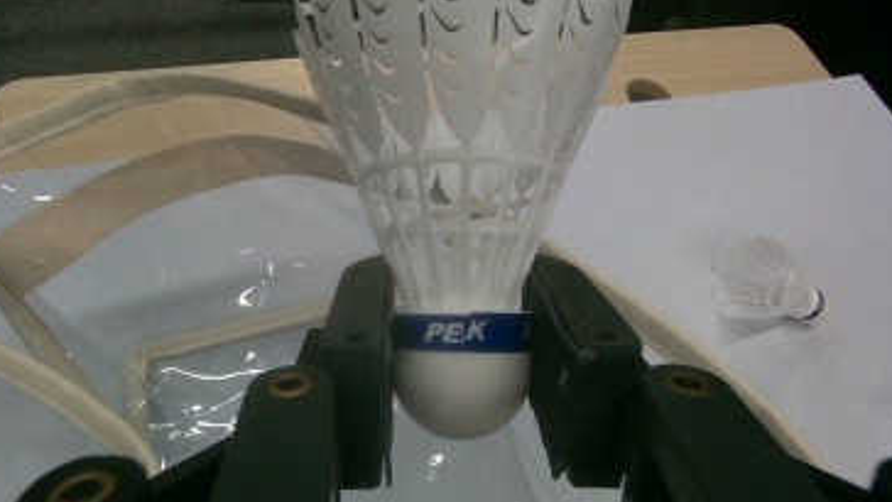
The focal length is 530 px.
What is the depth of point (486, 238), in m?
0.087
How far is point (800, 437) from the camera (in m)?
0.356
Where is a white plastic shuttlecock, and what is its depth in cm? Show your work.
Location: (763, 287)
Edge pixels: (716, 275), (805, 280)
Size in the image = √((805 − 716)² + (280 − 275)²) = 89 px
Actual size ≈ 6.1 cm
Depth = focal length × actual size / size in the image = 530 × 6.1 / 89 = 36.3 cm
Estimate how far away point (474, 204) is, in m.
0.085
